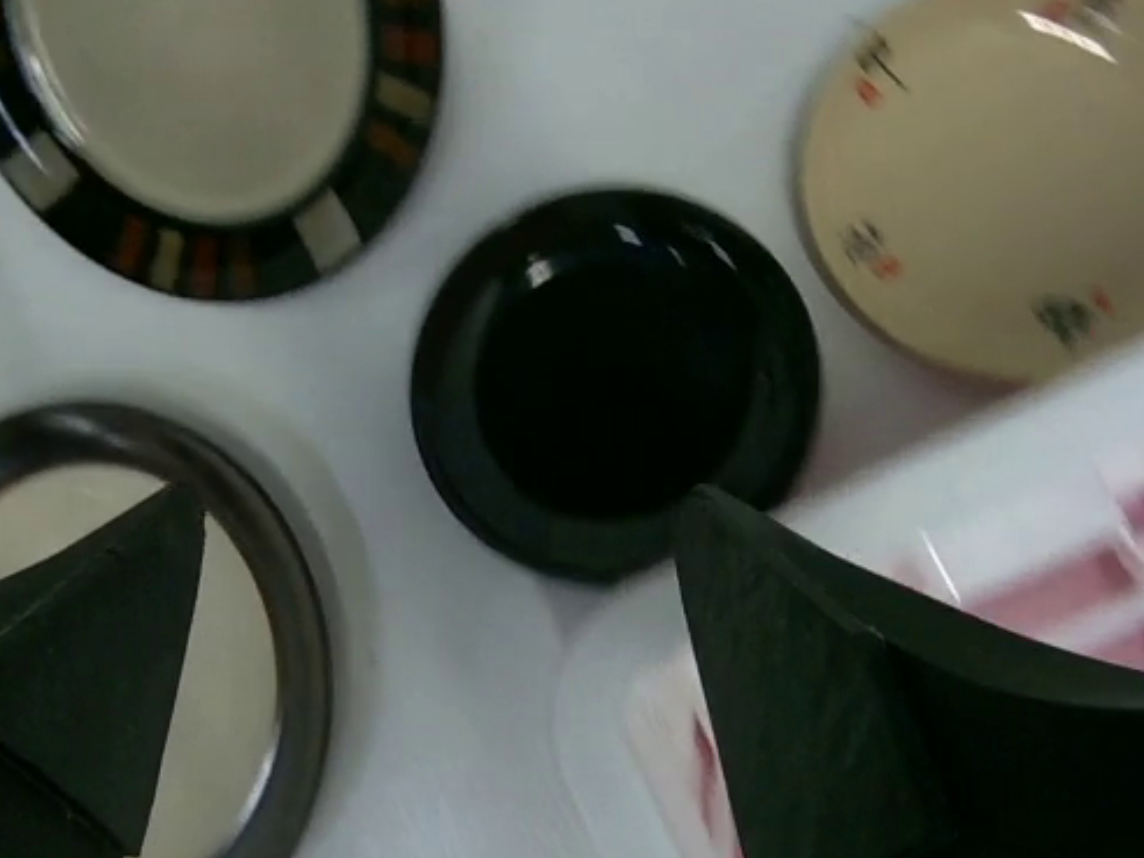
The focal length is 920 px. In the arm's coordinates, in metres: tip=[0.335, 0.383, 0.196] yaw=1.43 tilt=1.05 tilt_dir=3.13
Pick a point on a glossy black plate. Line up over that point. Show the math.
Glossy black plate: pixel (615, 377)
Where the gripper would land: (565, 523)
Offset right in the picture ~ 0.020 m
Offset up in the picture ~ 0.054 m
Picture right, in the arm's axes = (cos(yaw), sin(yaw)) = (cos(1.43), sin(1.43)) = (0.140, 0.990)
Picture up, in the arm's axes = (-sin(yaw), cos(yaw)) = (-0.990, 0.140)
Move = offset right * picture right + offset up * picture up = 0.020 * (0.140, 0.990) + 0.054 * (-0.990, 0.140) = (-0.051, 0.027) m
Goal = tip + move = (0.335, 0.383) + (-0.051, 0.027) = (0.284, 0.410) m
Distance to move = sqrt((-0.051)**2 + 0.027**2) = 0.058 m
Lined up already (within 0.02 m)? 0.058 >= 0.02, so no
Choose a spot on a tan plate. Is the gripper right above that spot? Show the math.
Tan plate: pixel (989, 168)
Where the gripper would land: (565, 523)
Offset right in the picture ~ 0.158 m
Offset up in the picture ~ 0.125 m
Picture right, in the arm's axes = (cos(yaw), sin(yaw)) = (cos(1.43), sin(1.43)) = (0.140, 0.990)
Picture up, in the arm's axes = (-sin(yaw), cos(yaw)) = (-0.990, 0.140)
Move = offset right * picture right + offset up * picture up = 0.158 * (0.140, 0.990) + 0.125 * (-0.990, 0.140) = (-0.102, 0.174) m
Goal = tip + move = (0.335, 0.383) + (-0.102, 0.174) = (0.233, 0.557) m
Distance to move = sqrt((-0.102)**2 + 0.174**2) = 0.202 m
Lined up (within 0.02 m)? 0.202 >= 0.02, so no
